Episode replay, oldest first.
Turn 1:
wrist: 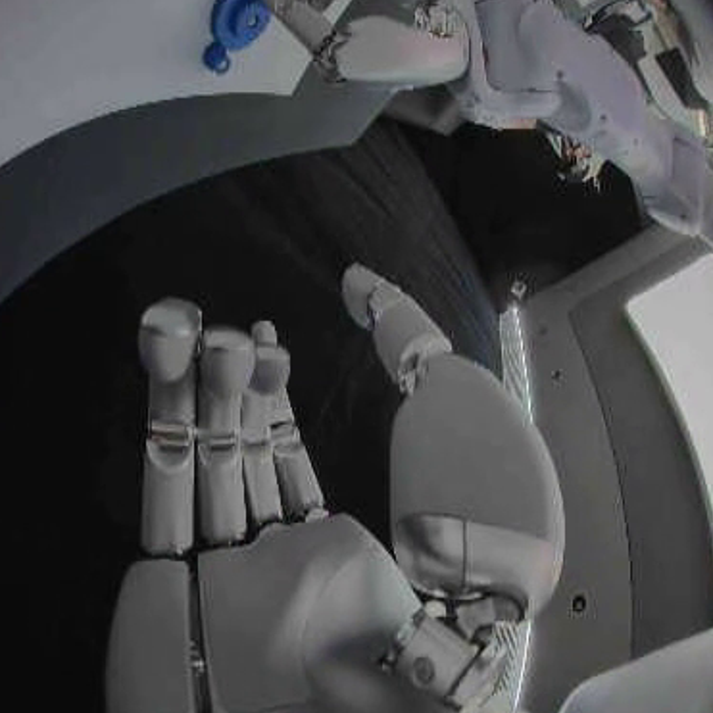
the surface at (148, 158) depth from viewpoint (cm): 18.1
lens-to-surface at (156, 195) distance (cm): 23.0
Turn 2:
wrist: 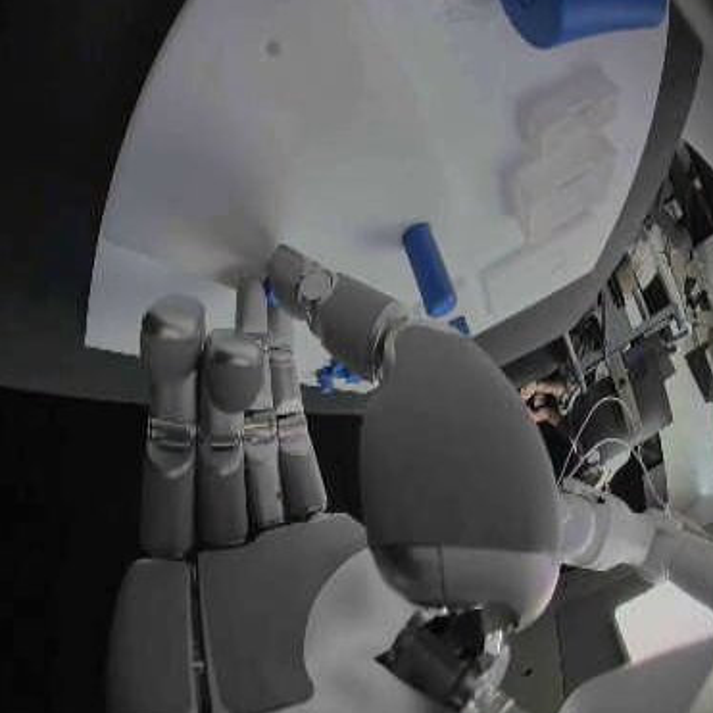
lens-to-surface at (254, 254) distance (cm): 11.9
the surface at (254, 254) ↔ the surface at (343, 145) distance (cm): 6.1
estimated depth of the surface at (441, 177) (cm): 11.5
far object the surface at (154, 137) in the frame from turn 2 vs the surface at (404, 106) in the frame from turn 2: surface at (404, 106) in the frame from turn 2
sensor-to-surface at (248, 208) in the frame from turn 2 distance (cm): 9.6
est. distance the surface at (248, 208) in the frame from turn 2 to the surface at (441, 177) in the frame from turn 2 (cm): 9.1
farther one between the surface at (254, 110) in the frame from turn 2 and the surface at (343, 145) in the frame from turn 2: surface at (343, 145) in the frame from turn 2
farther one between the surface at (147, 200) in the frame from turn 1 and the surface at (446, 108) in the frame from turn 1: surface at (446, 108) in the frame from turn 1
